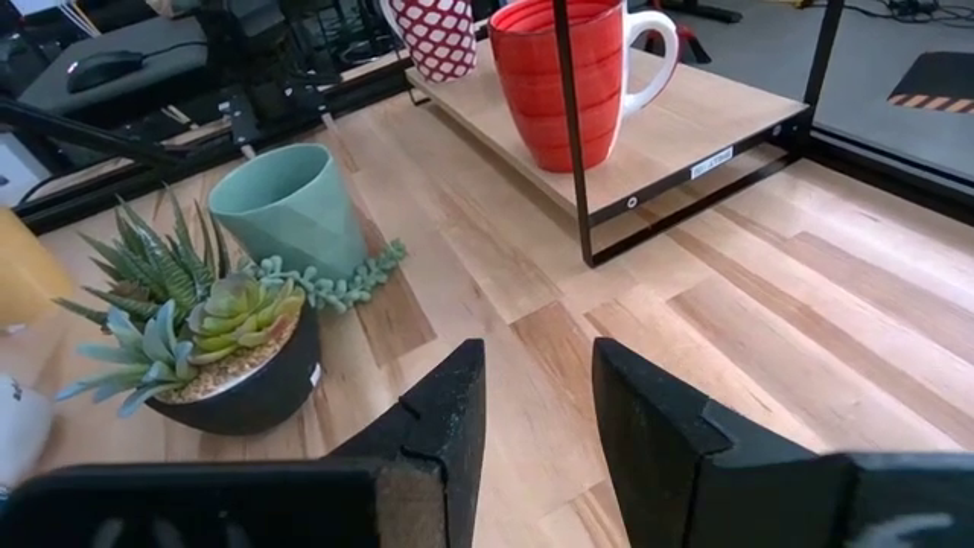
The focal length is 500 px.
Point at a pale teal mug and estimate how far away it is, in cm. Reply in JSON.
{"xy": [282, 207], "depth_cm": 31.1}
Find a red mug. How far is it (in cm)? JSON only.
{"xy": [603, 28], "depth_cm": 28.4}
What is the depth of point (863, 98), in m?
2.05
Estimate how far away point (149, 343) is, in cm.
23.7
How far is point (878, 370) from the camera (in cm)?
24.8
